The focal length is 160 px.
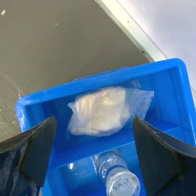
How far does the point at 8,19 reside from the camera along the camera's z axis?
0.233 meters

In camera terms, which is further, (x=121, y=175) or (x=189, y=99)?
(x=189, y=99)

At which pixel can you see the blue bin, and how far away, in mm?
(163, 94), 236 mm

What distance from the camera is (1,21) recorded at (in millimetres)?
231

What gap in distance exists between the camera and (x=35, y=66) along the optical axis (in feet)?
0.789

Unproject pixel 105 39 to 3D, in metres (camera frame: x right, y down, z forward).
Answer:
(0.012, -0.095, 0.258)

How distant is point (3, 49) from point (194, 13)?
0.283 meters

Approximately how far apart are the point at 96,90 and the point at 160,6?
16.8cm

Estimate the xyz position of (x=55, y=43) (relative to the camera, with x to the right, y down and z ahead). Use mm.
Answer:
(-65, -83, 245)

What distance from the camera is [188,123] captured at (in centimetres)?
19.9

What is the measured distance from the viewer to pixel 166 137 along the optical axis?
9.7 cm

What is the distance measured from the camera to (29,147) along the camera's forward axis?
0.084 m

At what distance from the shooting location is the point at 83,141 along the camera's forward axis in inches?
9.95

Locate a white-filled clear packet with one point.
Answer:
(104,110)

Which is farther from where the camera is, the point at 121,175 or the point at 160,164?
the point at 121,175

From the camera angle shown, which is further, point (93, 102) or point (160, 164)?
point (93, 102)

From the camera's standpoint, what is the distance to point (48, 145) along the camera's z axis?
117 mm

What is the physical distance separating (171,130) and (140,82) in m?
0.089

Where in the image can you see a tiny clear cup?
[122,183]

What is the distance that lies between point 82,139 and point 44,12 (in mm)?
202
